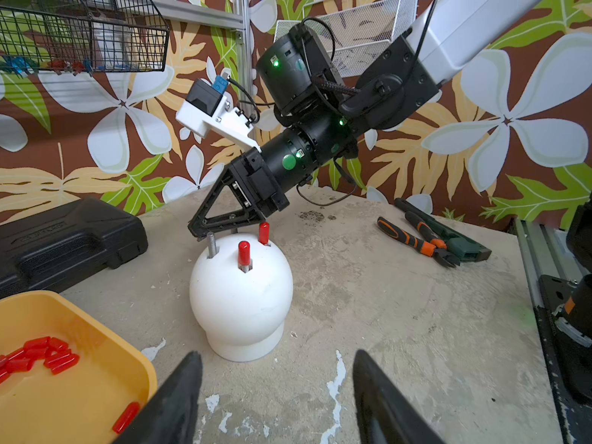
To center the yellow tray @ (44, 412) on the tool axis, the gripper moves 22.3 cm to the left and 17.2 cm down.
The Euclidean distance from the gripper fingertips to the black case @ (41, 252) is 43.0 cm.
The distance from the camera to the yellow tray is 24.0 cm.
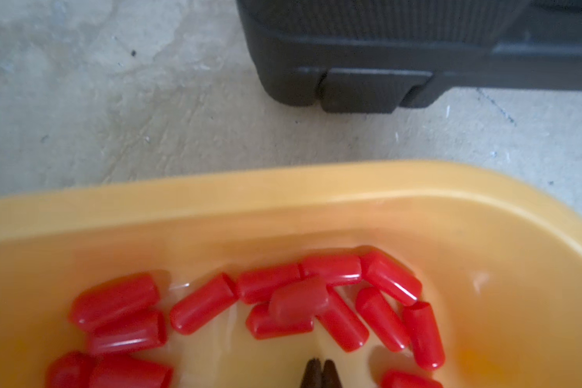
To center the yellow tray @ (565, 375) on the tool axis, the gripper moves 5.1 cm to the right and 3.7 cm up.
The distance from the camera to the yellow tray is 5.5 cm.
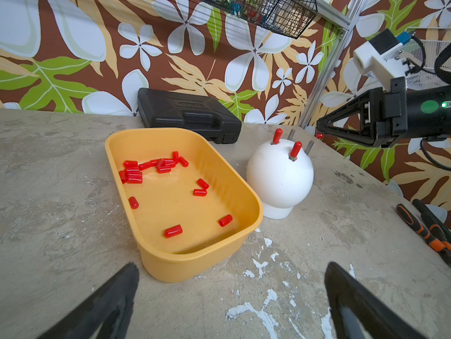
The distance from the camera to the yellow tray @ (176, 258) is 17.1 cm.
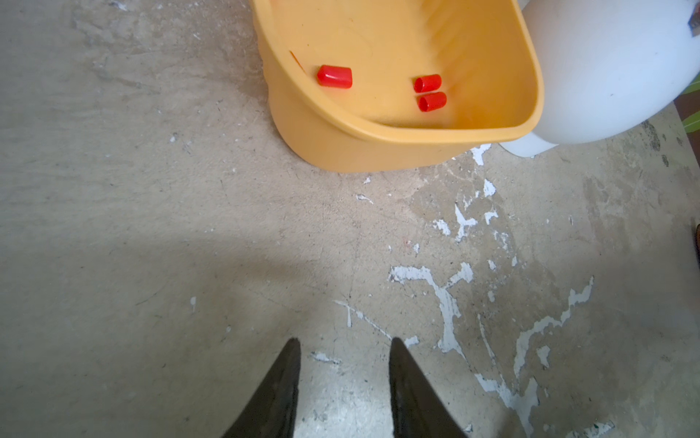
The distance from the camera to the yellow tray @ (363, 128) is 8.9 cm.
